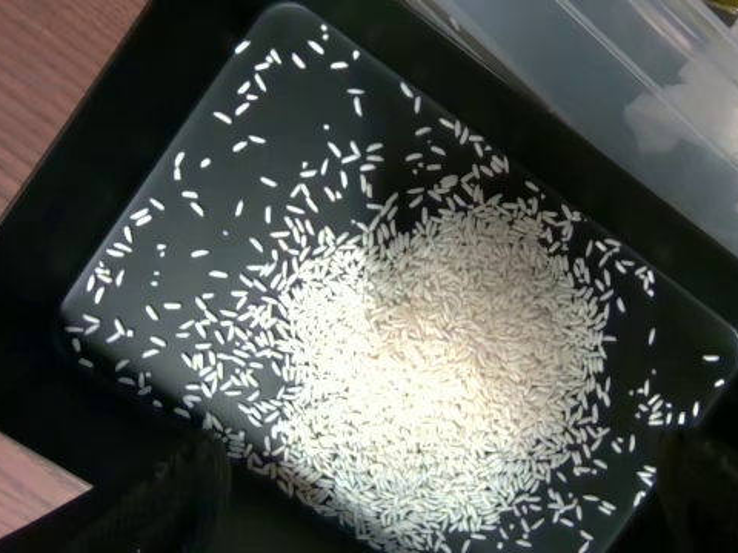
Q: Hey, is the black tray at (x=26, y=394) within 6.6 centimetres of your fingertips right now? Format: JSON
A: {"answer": false}
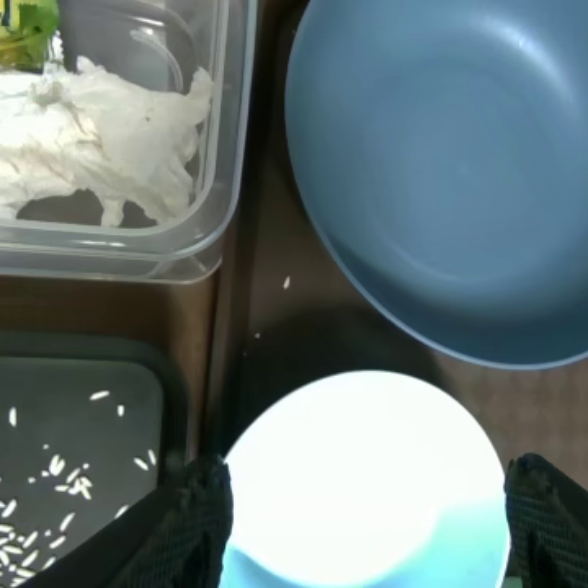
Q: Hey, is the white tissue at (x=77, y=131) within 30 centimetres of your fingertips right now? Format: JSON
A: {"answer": true}
